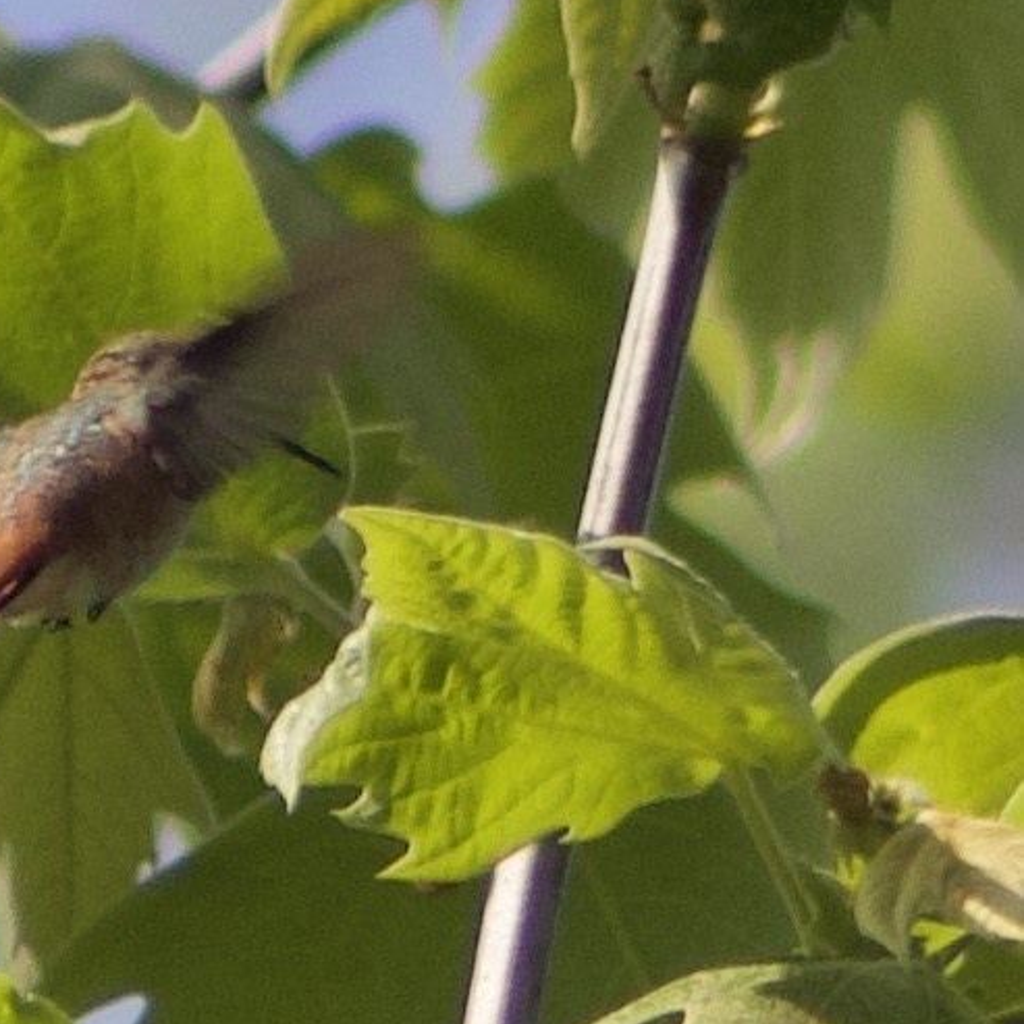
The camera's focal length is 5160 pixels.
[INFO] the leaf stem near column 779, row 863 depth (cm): 60
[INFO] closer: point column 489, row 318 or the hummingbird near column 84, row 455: hummingbird near column 84, row 455
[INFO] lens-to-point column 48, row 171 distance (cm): 69
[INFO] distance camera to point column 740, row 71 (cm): 66
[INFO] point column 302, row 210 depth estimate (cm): 75
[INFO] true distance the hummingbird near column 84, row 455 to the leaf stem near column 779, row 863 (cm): 14
